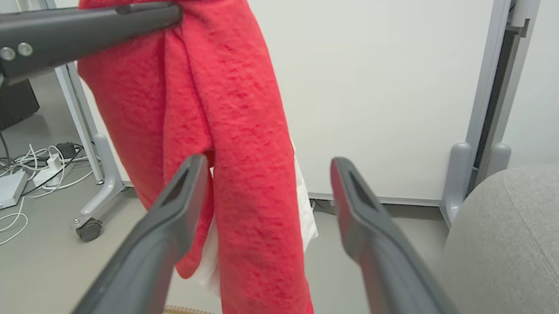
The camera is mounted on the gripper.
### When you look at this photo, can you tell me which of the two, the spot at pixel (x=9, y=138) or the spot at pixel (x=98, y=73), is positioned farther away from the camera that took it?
The farther one is the spot at pixel (x=9, y=138).

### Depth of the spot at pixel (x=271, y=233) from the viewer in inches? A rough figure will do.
Its depth is about 6 in.

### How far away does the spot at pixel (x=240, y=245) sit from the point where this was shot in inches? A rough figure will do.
Roughly 6 in from the viewpoint.

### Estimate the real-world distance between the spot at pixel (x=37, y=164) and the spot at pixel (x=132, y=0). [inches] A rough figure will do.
Somewhere around 56 in.

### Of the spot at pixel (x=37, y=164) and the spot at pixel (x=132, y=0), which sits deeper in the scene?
The more distant is the spot at pixel (x=37, y=164).

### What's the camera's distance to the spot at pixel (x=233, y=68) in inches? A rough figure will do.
Roughly 6 in.

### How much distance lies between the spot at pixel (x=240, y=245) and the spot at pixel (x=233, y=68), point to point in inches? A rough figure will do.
Around 3 in, point to point.

